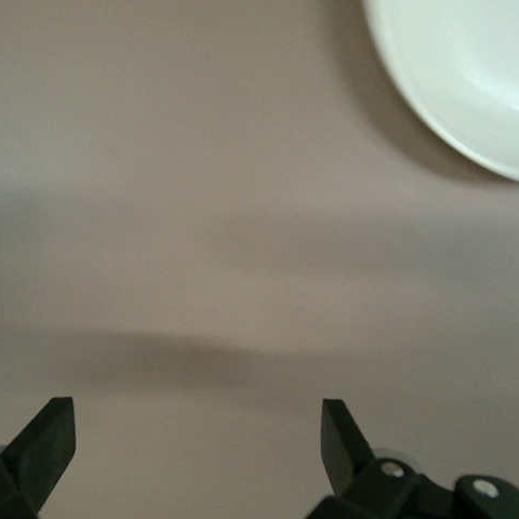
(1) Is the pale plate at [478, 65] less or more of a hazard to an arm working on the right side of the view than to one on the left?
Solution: more
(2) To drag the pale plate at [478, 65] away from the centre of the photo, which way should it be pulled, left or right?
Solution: right
